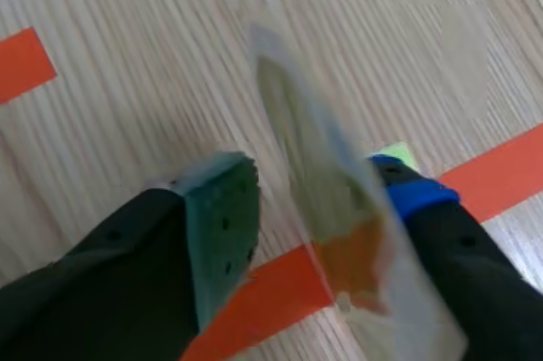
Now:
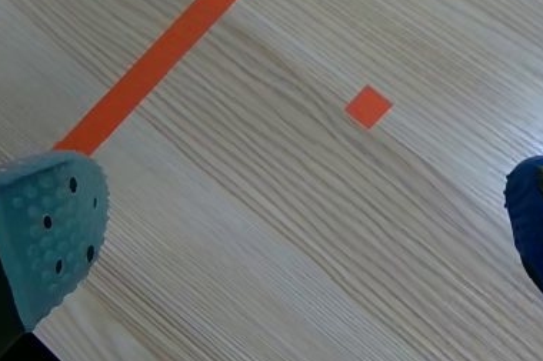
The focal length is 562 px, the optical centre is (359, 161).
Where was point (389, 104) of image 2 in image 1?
out of view
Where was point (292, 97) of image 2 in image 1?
out of view
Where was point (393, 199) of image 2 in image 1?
out of view
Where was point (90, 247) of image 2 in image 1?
on the gripper
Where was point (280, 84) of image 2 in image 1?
out of view
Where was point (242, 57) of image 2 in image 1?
out of view
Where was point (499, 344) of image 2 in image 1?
out of view
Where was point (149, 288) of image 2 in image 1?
out of view
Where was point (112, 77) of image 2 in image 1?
out of view
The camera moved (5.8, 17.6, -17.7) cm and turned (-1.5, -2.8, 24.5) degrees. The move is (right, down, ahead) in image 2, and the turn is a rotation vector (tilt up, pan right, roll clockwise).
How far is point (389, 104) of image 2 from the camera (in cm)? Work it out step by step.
Match in image 1: out of view, so can't triangulate
Depth by eye ≈ 32.1 cm
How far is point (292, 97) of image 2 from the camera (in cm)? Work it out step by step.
Match in image 1: out of view, so can't triangulate
Depth by eye ≈ 32.5 cm
